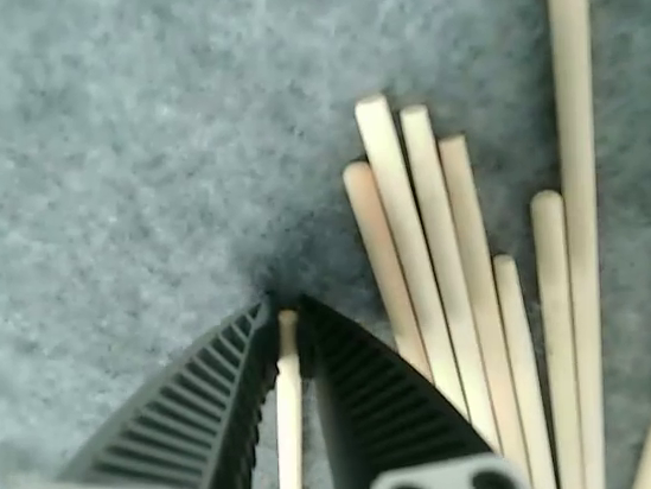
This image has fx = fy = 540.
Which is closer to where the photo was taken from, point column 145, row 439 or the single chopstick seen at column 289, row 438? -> Point column 145, row 439
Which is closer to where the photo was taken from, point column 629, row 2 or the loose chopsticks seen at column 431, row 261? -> Point column 629, row 2
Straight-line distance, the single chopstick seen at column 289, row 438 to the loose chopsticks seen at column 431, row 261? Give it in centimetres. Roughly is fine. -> About 5 centimetres
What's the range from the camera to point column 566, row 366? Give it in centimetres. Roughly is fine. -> About 12 centimetres
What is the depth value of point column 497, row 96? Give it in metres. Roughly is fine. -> About 0.10 metres
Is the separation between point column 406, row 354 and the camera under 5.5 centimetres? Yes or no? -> No
